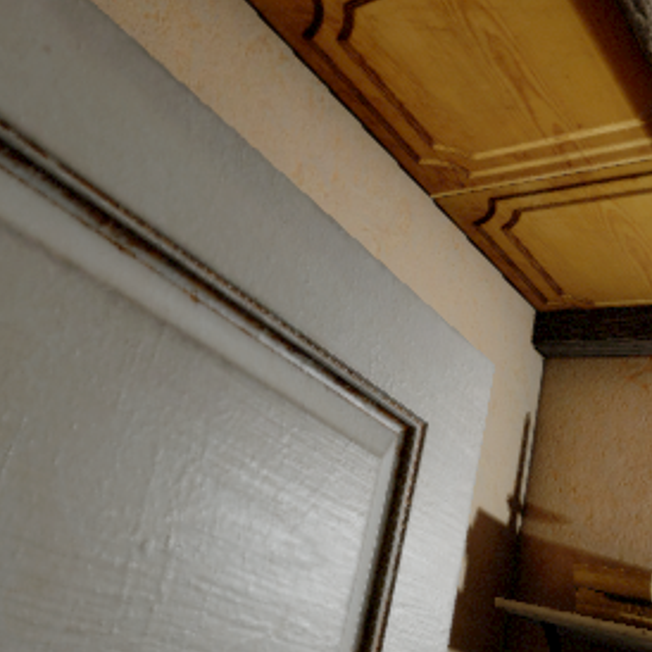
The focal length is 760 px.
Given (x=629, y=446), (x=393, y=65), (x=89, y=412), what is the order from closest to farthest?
(x=89, y=412) → (x=393, y=65) → (x=629, y=446)

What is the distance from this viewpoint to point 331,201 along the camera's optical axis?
189 centimetres

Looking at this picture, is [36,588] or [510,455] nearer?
[36,588]

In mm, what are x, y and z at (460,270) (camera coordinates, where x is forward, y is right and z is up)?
(2358, 400, 180)

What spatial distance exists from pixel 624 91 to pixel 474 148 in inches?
15.9

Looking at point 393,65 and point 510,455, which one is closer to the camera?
point 393,65

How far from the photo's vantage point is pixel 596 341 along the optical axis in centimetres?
257

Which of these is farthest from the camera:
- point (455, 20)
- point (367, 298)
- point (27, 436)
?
point (455, 20)

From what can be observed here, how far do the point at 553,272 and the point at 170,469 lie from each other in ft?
6.57

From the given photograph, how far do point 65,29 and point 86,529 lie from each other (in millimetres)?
409

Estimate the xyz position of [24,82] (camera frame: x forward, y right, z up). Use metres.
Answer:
(0.57, -0.24, 0.19)

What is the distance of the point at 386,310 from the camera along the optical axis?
3.09 ft

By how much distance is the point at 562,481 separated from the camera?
2540 mm

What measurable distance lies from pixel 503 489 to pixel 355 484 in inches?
67.7

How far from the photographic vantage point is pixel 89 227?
638 millimetres

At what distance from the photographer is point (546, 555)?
8.11ft

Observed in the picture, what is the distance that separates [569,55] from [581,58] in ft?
0.08

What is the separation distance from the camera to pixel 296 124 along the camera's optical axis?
1.79m

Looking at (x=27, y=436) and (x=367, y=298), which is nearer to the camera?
(x=27, y=436)

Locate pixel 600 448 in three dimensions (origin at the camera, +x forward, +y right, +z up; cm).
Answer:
(252, 85, -37)

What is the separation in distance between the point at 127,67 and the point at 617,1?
1162mm

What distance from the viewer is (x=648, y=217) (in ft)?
6.83

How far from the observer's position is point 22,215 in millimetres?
577
